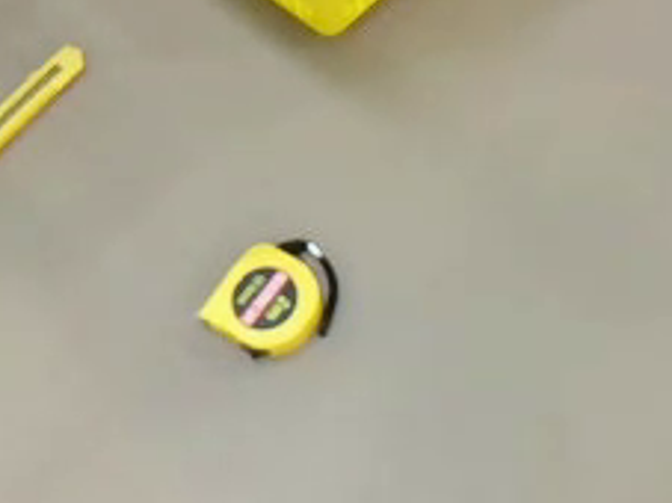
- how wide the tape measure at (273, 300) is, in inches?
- 2.5 inches.
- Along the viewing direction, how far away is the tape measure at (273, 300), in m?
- 0.611 meters.
